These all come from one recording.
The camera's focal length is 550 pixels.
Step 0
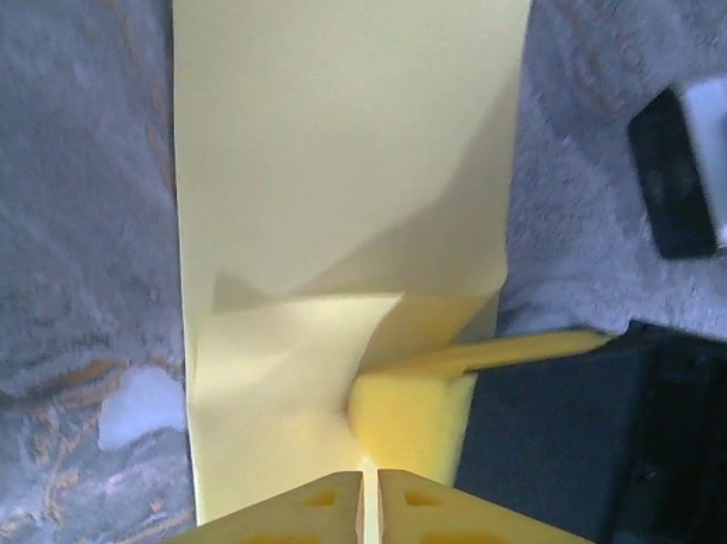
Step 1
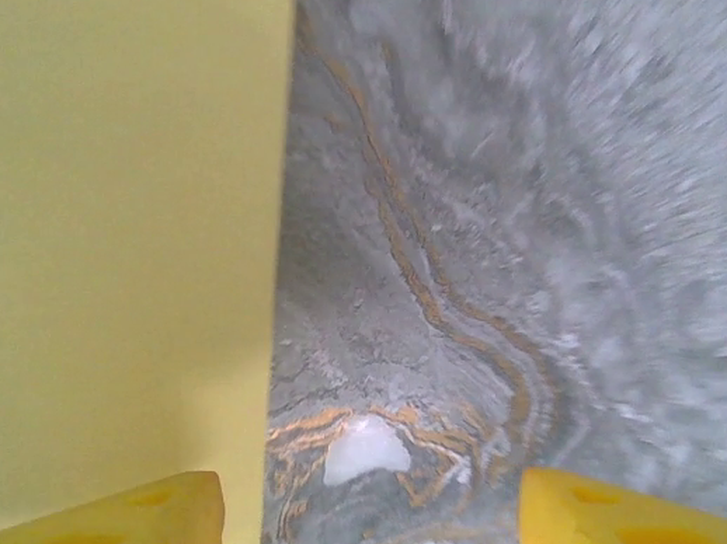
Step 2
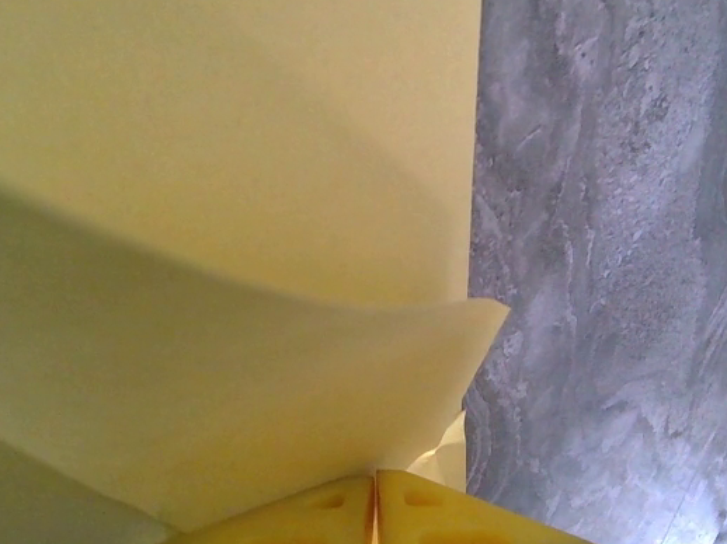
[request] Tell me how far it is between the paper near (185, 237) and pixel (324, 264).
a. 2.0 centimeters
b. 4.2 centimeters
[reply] a
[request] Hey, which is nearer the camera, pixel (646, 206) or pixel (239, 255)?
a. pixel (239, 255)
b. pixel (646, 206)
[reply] a
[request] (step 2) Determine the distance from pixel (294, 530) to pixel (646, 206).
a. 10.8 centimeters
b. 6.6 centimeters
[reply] a
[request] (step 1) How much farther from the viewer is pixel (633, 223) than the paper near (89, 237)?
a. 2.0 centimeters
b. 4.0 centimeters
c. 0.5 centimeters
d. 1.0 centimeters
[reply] b
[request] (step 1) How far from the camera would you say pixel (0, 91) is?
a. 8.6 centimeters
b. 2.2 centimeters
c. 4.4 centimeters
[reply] a
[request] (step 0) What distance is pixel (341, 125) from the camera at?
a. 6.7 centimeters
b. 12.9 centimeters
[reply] b
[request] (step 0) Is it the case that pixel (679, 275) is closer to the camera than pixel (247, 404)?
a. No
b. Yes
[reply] a
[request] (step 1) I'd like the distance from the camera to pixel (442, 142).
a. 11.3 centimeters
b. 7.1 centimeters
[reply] a
